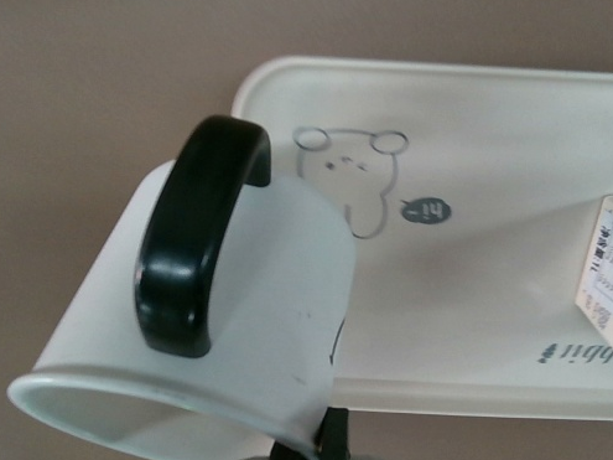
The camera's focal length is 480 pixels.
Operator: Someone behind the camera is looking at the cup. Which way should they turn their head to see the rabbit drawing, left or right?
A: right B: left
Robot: A
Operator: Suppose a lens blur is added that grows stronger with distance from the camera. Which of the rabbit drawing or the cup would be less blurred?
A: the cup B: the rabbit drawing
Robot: A
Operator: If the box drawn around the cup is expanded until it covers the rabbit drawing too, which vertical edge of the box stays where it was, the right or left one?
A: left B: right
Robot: A
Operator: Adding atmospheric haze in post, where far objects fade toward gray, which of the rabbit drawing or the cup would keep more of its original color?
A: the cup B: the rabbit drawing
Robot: A
